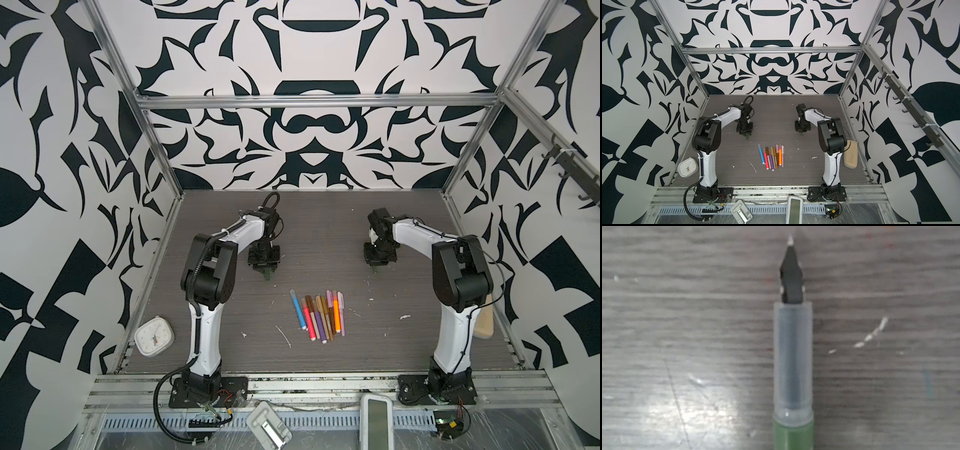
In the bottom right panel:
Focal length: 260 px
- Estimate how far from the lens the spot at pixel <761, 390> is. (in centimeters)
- 8.4 cm.
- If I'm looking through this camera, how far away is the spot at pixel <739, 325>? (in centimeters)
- 7.8 cm.
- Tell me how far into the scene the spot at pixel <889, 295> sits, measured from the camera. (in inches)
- 2.8 in.
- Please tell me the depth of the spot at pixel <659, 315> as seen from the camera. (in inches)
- 3.1 in.
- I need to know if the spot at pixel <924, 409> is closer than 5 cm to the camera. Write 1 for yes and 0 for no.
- 0
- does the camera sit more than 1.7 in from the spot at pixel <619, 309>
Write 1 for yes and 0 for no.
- 1
